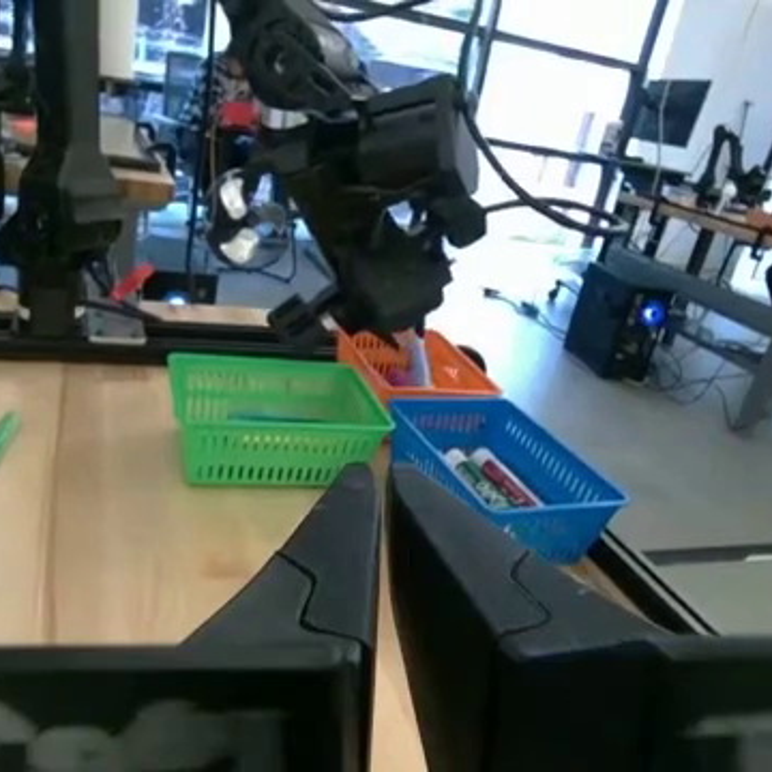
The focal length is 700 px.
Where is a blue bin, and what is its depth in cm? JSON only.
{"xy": [442, 425], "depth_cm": 55.2}
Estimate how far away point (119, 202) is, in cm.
60.0
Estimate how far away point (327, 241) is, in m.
0.493
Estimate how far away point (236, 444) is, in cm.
46.4
